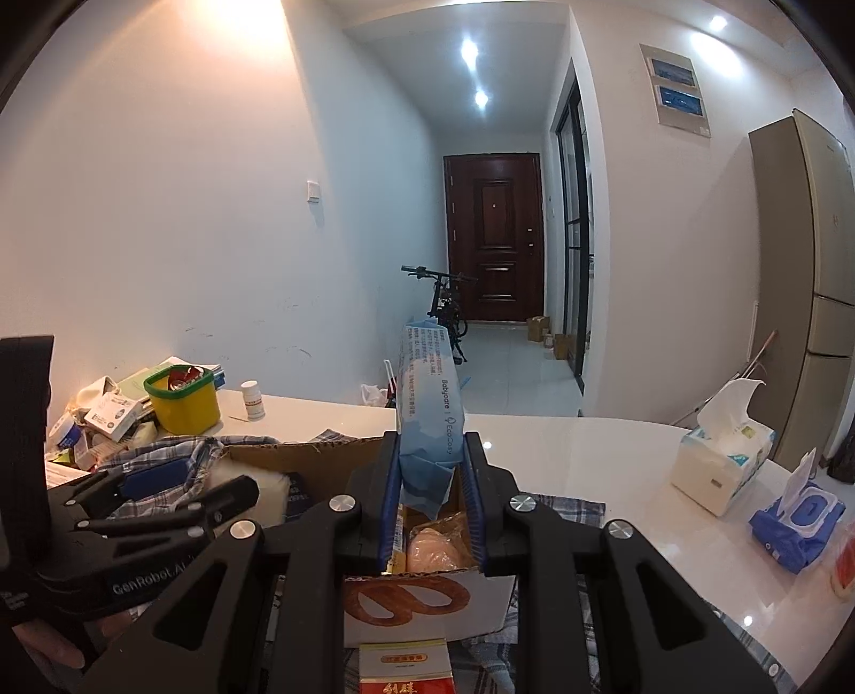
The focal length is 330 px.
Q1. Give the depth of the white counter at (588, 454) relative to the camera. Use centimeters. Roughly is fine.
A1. Close to 36 cm.

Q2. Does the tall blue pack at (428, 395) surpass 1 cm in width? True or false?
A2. True

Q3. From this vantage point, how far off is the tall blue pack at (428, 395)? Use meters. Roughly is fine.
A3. Around 0.12 m.

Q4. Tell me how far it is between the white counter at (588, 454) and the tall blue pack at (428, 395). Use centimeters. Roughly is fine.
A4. ~33 cm

